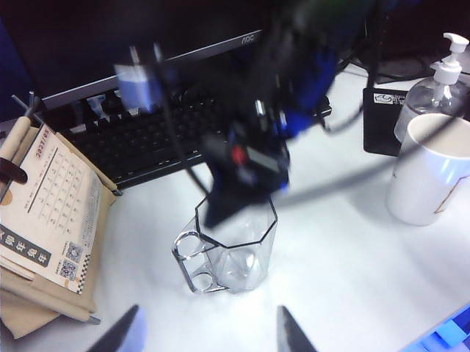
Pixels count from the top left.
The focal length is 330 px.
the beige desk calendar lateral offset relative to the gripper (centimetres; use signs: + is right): -18.9
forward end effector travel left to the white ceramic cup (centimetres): 26.5
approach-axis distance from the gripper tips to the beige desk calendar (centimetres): 21.8
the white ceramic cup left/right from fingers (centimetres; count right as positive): 21.5
